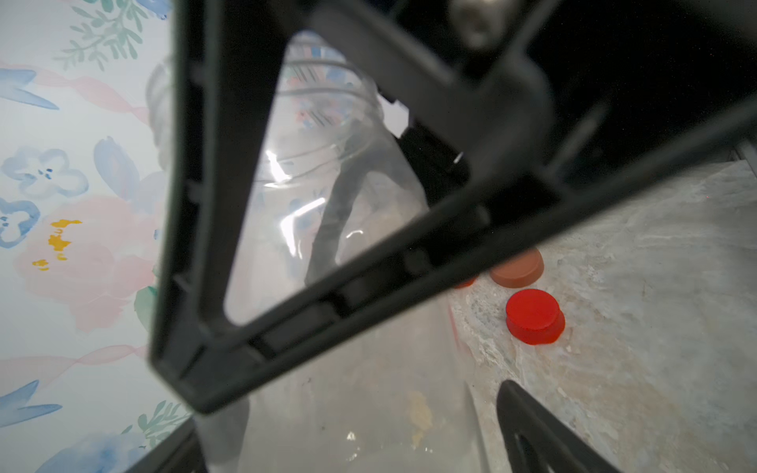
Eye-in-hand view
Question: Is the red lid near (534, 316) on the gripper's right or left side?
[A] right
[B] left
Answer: [A] right

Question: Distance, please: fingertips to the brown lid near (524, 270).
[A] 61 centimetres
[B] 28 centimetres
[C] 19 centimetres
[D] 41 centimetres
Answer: [D] 41 centimetres

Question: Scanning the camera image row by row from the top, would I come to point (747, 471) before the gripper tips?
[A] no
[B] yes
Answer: [A] no

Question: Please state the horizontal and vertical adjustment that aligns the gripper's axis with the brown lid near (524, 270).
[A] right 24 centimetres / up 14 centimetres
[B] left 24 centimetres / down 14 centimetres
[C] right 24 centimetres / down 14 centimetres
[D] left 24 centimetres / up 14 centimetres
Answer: [C] right 24 centimetres / down 14 centimetres

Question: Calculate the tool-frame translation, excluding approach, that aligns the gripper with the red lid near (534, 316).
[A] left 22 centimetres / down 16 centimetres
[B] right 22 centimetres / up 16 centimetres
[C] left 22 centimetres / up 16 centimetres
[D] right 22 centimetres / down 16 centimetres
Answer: [D] right 22 centimetres / down 16 centimetres

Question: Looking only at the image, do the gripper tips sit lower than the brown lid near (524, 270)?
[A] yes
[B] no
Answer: [A] yes

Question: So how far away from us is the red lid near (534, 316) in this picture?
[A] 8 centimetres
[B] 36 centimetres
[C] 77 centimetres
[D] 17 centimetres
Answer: [B] 36 centimetres

